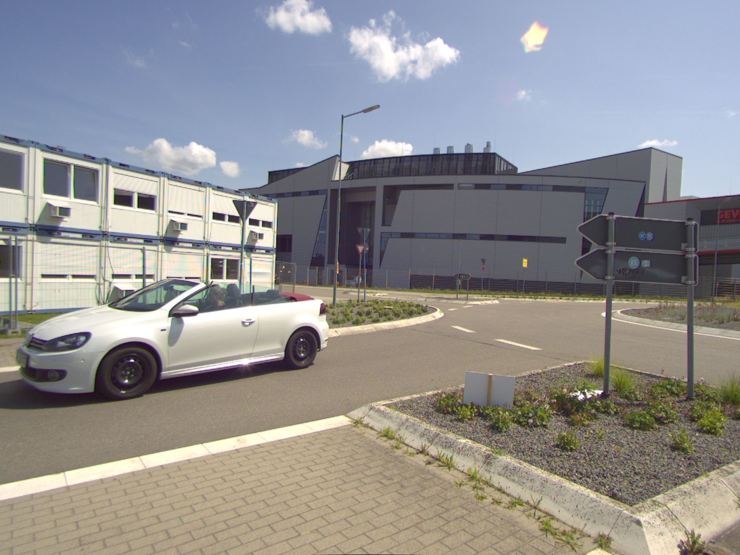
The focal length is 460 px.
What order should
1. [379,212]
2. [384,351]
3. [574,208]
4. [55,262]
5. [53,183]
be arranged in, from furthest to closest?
1. [379,212]
2. [574,208]
3. [53,183]
4. [55,262]
5. [384,351]

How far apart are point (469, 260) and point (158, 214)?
43.8m

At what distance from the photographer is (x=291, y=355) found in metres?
7.76

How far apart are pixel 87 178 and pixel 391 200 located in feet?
178

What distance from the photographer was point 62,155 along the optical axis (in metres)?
16.2

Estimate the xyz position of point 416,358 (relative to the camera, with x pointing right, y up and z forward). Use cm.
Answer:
(79, -133, 779)

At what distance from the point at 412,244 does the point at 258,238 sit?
121 ft

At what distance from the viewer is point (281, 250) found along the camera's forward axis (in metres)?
77.9

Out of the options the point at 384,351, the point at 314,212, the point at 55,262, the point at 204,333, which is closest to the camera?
the point at 204,333

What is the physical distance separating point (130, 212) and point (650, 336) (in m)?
18.6

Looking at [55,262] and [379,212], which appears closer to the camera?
[55,262]

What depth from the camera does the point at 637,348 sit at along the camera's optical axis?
956 centimetres

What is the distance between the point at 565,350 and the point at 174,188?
57.6 ft

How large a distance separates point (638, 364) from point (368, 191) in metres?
60.9

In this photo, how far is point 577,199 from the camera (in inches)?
2211

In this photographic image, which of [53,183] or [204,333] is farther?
[53,183]

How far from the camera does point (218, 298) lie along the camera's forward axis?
20.2ft

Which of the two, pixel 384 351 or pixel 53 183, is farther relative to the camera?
pixel 53 183

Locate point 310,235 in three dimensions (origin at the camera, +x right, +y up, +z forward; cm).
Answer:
(-893, 605, 6851)

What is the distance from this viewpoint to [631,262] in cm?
531

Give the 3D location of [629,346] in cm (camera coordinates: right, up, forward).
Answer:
(552, -141, 967)

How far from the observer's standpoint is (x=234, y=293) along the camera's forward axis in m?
6.52

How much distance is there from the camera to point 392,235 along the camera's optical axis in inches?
2396
